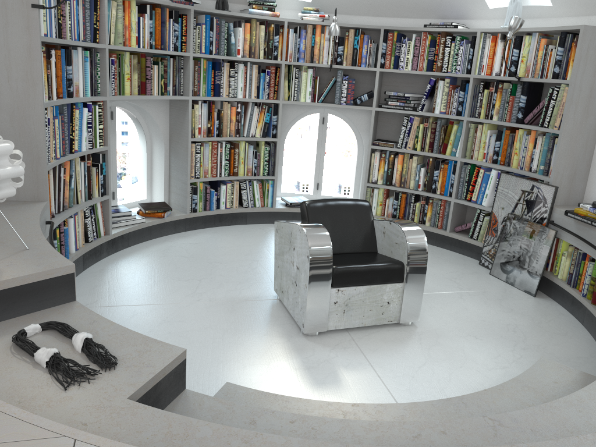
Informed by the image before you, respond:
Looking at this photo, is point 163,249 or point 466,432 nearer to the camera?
point 466,432

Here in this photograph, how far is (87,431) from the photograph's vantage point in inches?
58.9

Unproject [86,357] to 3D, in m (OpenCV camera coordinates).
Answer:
(-0.76, 0.54, 1.86)

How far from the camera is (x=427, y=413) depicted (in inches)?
88.7

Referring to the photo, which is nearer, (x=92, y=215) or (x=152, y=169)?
(x=92, y=215)

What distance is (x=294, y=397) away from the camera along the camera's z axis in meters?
2.29

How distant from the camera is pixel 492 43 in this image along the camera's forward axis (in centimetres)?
449

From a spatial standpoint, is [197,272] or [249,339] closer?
[249,339]

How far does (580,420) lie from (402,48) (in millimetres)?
3752

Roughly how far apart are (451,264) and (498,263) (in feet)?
1.34

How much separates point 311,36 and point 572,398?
3940 millimetres

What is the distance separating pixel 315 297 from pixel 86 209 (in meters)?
1.95

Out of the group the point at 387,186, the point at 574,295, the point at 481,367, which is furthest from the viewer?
the point at 387,186

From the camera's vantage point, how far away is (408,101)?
5.04m

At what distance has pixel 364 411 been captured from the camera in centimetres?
224

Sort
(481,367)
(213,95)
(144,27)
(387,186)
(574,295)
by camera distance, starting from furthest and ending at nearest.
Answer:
(387,186), (213,95), (144,27), (574,295), (481,367)

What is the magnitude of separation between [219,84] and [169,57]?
55cm

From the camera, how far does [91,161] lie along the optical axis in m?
3.93

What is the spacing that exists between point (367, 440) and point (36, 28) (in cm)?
273

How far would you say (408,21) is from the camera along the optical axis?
5184mm

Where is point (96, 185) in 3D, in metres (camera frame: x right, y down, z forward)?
(-1.56, -0.17, 4.01)

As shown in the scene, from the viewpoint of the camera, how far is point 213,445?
148 cm

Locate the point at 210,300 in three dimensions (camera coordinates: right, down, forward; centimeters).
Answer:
(-61, 64, 357)
